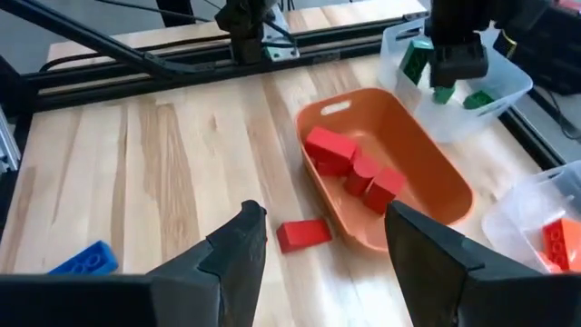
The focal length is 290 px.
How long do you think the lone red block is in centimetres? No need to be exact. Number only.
7
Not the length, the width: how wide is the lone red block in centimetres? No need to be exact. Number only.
3
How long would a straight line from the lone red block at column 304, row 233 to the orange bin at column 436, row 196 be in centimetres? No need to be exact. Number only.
17
